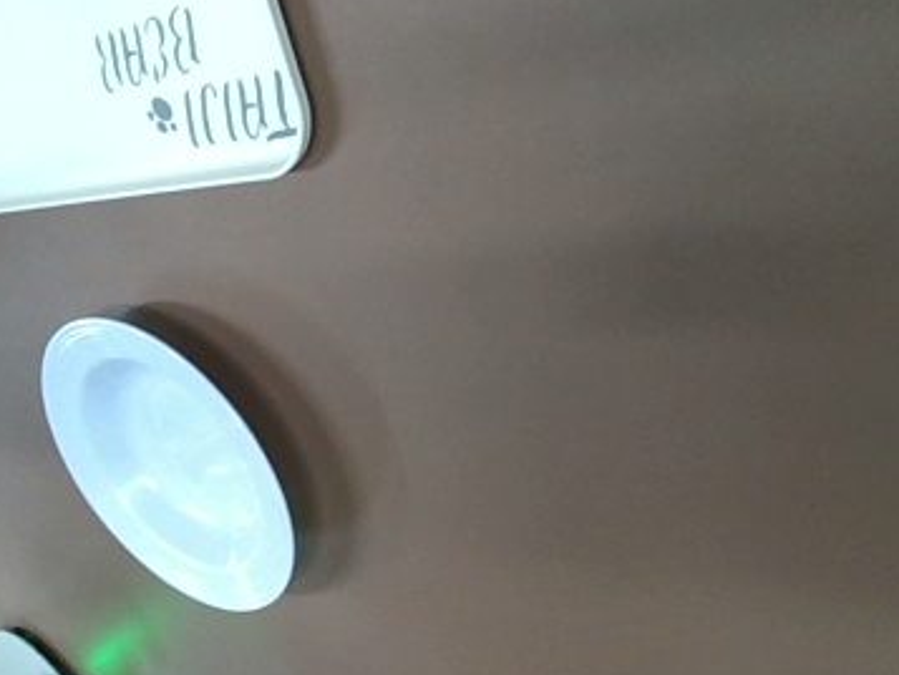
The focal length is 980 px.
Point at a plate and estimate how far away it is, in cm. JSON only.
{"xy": [167, 459], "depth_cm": 66.7}
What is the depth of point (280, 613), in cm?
69.6
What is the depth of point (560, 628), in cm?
52.5
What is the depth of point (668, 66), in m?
0.343
